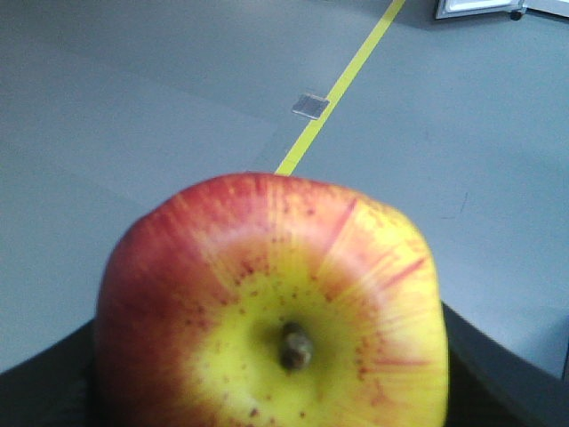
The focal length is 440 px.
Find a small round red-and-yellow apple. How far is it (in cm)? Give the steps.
Pixel: (268, 300)
Edges: (99, 299), (439, 299)
Span in pixels = 439 - 99 = 340 px
Real span ≈ 7.0 cm
Distance = focal length · real span / span in pixels = 440 · 7.0 / 340 = 9.1 cm
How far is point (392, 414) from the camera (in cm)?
8.1
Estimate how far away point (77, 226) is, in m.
1.48
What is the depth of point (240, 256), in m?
0.08
